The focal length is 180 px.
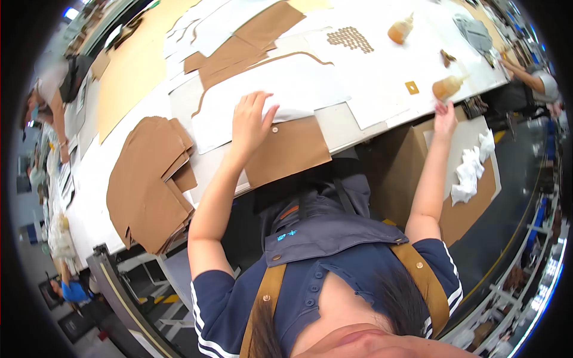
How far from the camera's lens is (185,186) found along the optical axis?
427mm

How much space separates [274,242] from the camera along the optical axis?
0.306 metres

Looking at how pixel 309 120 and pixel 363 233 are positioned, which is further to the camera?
pixel 309 120

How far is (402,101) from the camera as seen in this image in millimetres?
419

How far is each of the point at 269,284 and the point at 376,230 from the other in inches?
7.87

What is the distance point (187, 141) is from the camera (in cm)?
40.7

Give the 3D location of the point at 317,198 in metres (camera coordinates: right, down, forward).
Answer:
(0.064, 0.062, 0.539)

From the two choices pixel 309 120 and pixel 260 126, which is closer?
pixel 260 126

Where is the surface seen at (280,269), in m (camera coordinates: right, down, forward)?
(-0.023, 0.135, 0.245)

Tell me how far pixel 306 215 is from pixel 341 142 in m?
0.205

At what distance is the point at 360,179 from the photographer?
59.8cm

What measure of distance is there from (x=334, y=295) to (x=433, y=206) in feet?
1.094

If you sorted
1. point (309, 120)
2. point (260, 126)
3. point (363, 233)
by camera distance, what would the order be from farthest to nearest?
1. point (309, 120)
2. point (260, 126)
3. point (363, 233)

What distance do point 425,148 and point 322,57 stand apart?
15.80 inches

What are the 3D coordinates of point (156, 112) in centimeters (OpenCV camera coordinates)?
(-43.1, -20.1, 42.1)

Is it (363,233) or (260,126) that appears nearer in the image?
(363,233)

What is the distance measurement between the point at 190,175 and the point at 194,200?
6.9 centimetres

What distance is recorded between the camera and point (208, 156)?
17.06 inches

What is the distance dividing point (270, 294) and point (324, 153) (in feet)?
1.039

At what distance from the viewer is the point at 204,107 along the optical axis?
16.79 inches

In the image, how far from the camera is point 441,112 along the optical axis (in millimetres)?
396

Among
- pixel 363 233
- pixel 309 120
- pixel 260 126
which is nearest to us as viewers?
pixel 363 233

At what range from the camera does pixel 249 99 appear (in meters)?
0.342
